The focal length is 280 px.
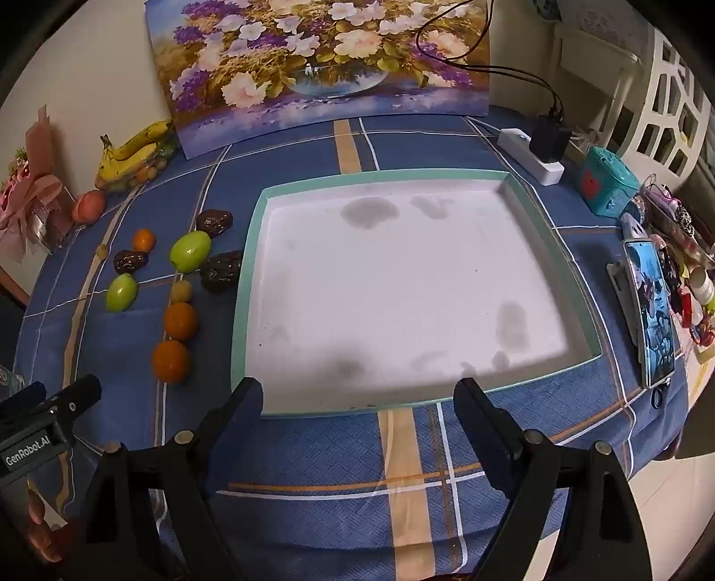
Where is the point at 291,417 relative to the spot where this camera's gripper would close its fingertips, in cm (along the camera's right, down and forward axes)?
(-4.6, 3.9, 4.5)

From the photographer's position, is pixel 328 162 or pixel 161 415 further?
pixel 328 162

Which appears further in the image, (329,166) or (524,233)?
(329,166)

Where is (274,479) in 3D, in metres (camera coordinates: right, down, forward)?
(-0.059, 0.125, 0.163)

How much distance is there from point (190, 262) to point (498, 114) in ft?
2.004

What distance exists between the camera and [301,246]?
260mm

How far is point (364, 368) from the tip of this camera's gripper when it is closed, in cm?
7.2

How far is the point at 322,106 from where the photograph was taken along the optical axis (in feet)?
1.223

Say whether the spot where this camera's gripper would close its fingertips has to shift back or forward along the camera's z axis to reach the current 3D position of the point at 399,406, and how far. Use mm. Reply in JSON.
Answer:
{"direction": "forward", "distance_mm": 40}

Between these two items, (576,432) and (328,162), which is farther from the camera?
(328,162)

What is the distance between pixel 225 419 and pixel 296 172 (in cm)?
32.1

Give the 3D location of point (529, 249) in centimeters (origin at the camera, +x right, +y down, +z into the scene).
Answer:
(18.1, -6.0, 24.1)

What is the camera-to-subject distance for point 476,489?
14.9 centimetres

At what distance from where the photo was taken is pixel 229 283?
0.764ft

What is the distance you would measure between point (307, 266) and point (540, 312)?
8.66 inches

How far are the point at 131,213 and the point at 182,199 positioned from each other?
5.41 inches

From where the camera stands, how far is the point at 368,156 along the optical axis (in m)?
0.321

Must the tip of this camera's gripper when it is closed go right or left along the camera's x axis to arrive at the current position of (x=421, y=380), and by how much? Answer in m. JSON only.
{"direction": "right", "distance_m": 0.047}

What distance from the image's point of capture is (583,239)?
0.246 metres

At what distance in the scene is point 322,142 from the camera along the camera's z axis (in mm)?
353

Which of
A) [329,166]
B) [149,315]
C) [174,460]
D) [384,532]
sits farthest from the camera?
[329,166]

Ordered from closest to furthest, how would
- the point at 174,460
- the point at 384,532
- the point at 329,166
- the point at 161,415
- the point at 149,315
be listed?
the point at 174,460
the point at 384,532
the point at 161,415
the point at 149,315
the point at 329,166

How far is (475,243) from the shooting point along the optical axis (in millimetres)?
248

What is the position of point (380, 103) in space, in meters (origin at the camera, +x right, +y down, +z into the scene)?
(0.043, -0.350, 0.376)

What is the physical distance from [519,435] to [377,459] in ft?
0.417

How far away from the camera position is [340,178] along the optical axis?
0.883ft

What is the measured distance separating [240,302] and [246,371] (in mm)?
55
